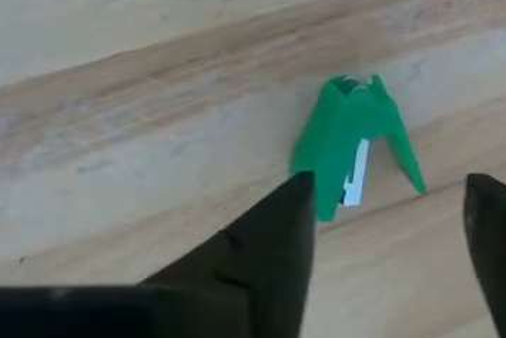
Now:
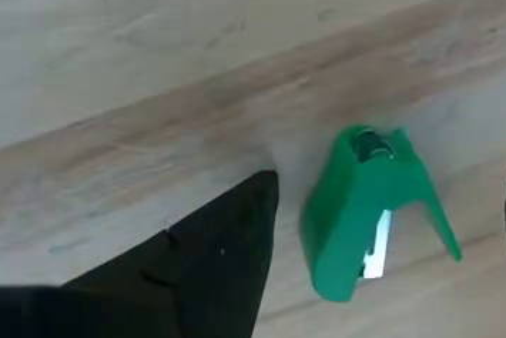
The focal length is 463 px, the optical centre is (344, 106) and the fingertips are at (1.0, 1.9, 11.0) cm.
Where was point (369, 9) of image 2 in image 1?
out of view
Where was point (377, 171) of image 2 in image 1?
[357, 103]
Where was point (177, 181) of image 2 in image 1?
[191, 114]
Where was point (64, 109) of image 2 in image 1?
[107, 42]
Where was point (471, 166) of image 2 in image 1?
[434, 119]
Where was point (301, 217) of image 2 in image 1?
[292, 152]
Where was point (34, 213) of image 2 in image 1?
[70, 134]
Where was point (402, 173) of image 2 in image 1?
[378, 107]
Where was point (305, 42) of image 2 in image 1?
[302, 2]
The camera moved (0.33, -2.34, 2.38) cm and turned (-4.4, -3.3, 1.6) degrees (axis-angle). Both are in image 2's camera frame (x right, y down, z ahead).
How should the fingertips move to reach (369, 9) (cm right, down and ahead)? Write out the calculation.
Same point in image 1: out of view, so can't triangulate
Depth by eye ≈ 9.7 cm
Right of the camera = (x - centre x) * depth / focal length = (369 - 344) * 9.7 / 463 = 0.5 cm
Down from the camera = (y - centre y) * depth / focal length = (9 - 106) * 9.7 / 463 = -2.0 cm
From the fingertips = (right, down, depth) - fingertips = (0.5, -2.0, 9.7) - (1.0, 1.9, 11.0) = (-0.5, -3.9, -1.3) cm
Between the fingers? no
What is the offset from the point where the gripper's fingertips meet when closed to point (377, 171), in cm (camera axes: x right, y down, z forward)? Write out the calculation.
Same point in image 1: (357, 103)
Lens distortion: small
Corrected for the turn = (357, 103) rotated by (4.4, 3.3, -1.6) degrees = (383, 67)
Disparity in y = 67 - 171 = -104 px
Pixels from centre = 67 - 106 = -39 px
Depth = (focal length * move down - pixels from centre * move ahead) / disparity = (463 * (-2.34) - (-39) * 2.38) / (-104) = (-1083.42 - (-92.82)) / (-104) = -990.6 / (-104) = 9.5 cm
Right of the camera = (x - centre x) * depth / focal length = (377 - 344) * 9.5 / 463 = 0.7 cm
Down from the camera = (y - centre y) * depth / focal length = (171 - 106) * 9.5 / 463 = 1.3 cm
From the fingertips = (right, down, depth) - fingertips = (0.7, 1.3, 9.5) - (1.0, 1.9, 11.0) = (-0.3, -0.6, -1.5) cm
Between the fingers? maybe
